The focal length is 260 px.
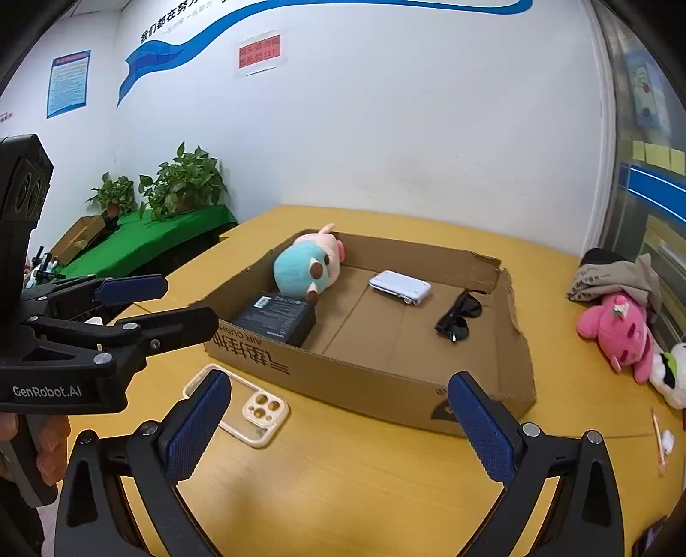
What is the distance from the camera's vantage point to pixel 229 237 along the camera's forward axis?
77.8 centimetres

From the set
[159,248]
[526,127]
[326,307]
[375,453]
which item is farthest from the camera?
[159,248]

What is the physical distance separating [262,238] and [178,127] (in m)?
1.07

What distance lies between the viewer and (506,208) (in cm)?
75.1

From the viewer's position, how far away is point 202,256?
26.06 inches

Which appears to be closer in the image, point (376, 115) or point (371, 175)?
point (376, 115)

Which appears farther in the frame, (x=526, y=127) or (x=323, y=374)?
(x=526, y=127)

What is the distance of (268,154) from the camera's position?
984mm

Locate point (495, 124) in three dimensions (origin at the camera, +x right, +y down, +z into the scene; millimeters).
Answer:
(510, -559, 614)

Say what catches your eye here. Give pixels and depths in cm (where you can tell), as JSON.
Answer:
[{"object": "black carton", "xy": [279, 319], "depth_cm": 35.3}, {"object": "teal-and-pink plush", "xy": [307, 266], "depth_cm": 40.9}, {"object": "shallow cardboard box", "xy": [343, 372], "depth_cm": 25.4}, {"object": "pencil", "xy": [658, 438]}, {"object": "clear phone case", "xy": [244, 406]}, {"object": "pink plush", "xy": [618, 334]}]

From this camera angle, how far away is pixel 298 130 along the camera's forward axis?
883 mm

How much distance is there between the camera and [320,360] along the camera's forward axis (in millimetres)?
258

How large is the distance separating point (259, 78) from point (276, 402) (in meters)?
1.19

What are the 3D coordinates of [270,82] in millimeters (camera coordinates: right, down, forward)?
(-289, -876, 791)

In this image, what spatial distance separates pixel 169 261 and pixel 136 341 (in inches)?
46.56

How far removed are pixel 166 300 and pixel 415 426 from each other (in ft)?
1.73

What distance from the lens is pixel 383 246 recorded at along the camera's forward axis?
0.52 metres

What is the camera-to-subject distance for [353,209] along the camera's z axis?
0.99 metres
